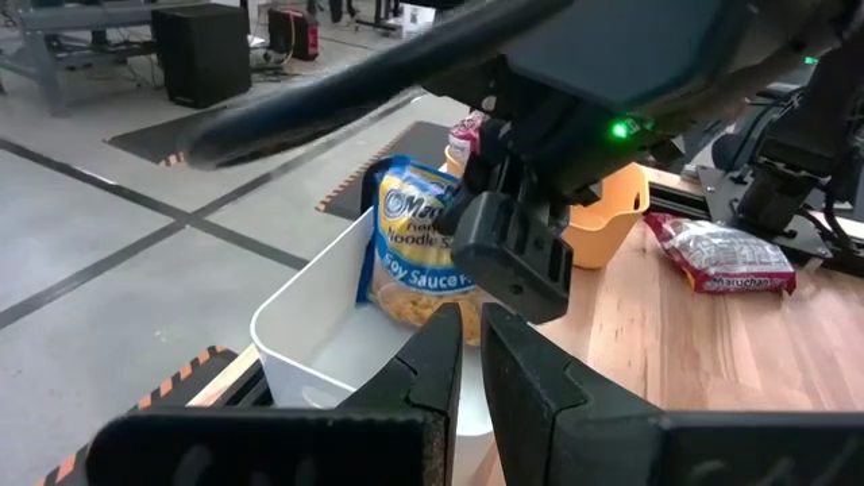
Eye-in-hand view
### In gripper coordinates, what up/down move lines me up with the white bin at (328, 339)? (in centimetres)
Down: 11.4cm.

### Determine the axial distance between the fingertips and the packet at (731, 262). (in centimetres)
Approx. 30.9cm.

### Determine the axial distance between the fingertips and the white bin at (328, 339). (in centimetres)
Approx. 17.6cm.

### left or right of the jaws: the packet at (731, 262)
Right.

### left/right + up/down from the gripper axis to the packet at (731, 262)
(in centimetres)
Right: 28.7cm and down: 10.8cm.

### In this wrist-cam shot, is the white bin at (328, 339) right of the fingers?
No.

